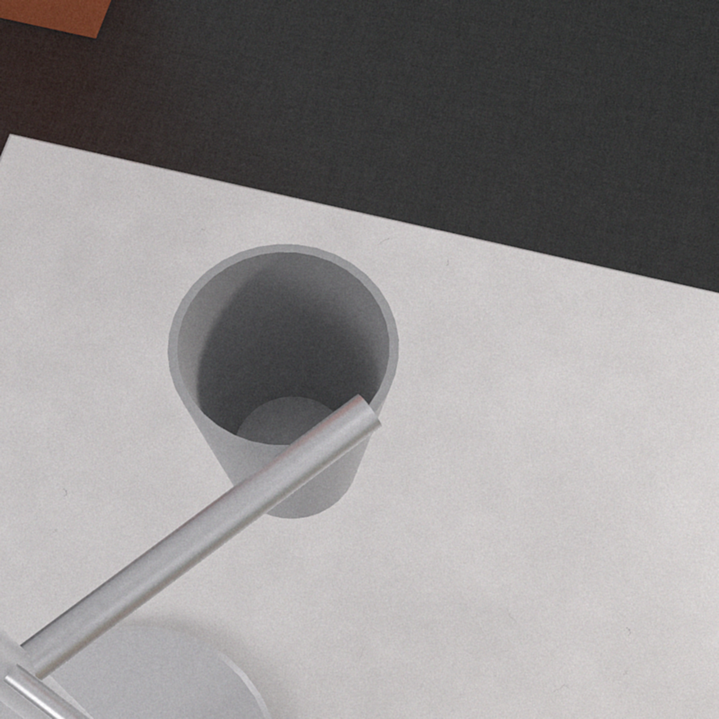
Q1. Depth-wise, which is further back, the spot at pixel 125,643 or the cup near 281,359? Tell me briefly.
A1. The spot at pixel 125,643 is further.

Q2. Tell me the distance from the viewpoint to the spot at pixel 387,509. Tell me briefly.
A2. Its depth is about 68.0 cm.

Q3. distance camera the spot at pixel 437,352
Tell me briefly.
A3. Roughly 71.5 cm from the viewpoint.

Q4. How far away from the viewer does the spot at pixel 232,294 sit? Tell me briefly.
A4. Roughly 45.1 cm.

